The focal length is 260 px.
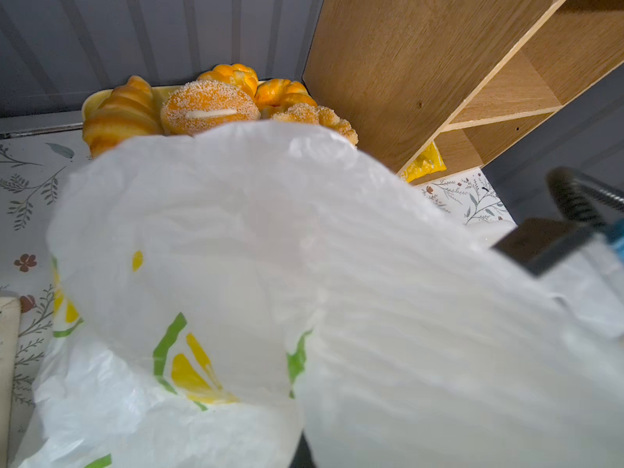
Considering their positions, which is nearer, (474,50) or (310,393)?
(310,393)

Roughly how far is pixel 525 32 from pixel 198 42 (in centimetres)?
37.1

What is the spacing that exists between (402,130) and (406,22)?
0.102 m

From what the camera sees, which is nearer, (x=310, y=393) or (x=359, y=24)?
(x=310, y=393)

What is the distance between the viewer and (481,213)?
48.9 centimetres

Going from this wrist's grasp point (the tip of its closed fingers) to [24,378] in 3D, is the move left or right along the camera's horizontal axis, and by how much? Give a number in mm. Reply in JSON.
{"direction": "left", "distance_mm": 262}

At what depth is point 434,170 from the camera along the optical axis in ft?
1.485

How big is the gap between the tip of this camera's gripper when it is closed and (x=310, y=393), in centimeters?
1.7

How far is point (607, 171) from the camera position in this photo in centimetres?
41.2

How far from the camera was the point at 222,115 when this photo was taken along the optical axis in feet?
1.037

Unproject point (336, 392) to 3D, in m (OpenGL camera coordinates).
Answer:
(0.008, -0.045, -0.079)

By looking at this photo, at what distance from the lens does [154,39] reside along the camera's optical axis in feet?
1.118

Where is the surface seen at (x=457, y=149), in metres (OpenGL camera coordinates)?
(0.303, 0.164, -0.522)

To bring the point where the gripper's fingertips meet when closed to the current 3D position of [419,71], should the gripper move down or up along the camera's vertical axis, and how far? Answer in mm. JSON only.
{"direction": "up", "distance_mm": 216}

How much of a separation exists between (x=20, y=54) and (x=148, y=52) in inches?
4.69

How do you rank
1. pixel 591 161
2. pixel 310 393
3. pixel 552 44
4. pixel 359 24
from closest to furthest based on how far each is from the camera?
pixel 310 393 → pixel 359 24 → pixel 552 44 → pixel 591 161

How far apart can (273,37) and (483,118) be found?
31.7 centimetres

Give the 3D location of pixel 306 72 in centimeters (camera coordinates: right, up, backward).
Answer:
(-0.8, 26.9, -47.0)

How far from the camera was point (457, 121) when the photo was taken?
289 mm

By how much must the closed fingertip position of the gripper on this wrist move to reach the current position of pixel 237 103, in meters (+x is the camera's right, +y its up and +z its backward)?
(-0.095, 0.199, -0.231)

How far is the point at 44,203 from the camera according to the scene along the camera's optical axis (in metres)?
0.309

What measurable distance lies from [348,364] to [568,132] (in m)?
0.589

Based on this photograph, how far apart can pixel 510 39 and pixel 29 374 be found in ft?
1.620

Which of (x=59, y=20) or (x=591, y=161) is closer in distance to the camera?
(x=59, y=20)

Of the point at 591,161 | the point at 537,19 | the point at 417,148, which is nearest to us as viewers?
the point at 537,19

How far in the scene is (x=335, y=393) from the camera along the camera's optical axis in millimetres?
79

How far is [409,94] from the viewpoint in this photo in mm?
295
